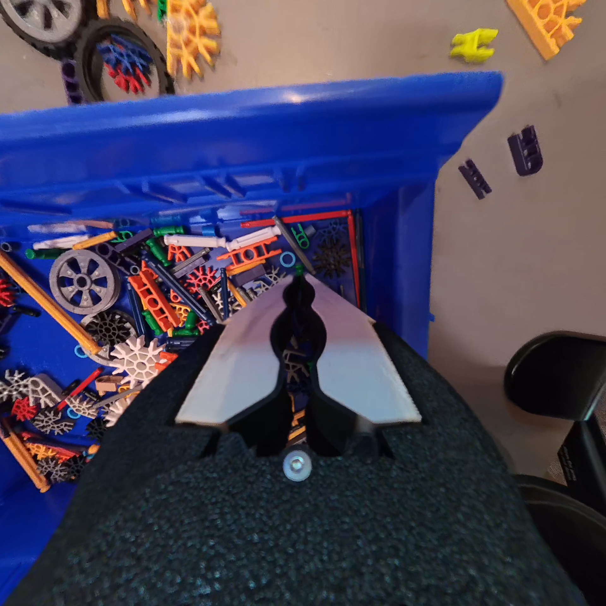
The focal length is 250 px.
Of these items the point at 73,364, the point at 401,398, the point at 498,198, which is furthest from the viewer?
the point at 73,364

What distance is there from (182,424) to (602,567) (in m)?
0.193

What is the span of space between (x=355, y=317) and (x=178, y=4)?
6.62 inches

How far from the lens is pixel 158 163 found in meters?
0.064

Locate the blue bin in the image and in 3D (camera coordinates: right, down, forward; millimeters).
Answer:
[249, 137], at (-12, -37, 57)

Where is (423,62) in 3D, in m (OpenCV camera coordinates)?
(0.062, -0.124, 0.131)

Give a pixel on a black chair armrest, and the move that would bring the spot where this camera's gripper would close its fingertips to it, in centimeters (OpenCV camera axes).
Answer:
[557,370], offset (17.2, 6.1, 2.1)

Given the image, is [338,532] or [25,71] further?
[25,71]

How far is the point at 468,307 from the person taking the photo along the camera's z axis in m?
0.167

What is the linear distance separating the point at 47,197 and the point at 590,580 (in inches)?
10.54

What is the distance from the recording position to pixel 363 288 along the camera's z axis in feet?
0.507

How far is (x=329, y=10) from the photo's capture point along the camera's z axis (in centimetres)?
12.5

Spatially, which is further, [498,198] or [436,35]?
[498,198]

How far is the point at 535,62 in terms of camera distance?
13.1 centimetres

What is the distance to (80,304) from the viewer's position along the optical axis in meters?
0.153

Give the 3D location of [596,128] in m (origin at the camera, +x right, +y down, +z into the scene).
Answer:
(0.160, -0.095, 0.139)

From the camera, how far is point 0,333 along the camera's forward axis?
163mm

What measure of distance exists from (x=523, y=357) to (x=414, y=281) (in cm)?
12.4

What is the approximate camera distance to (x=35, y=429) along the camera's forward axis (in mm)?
188
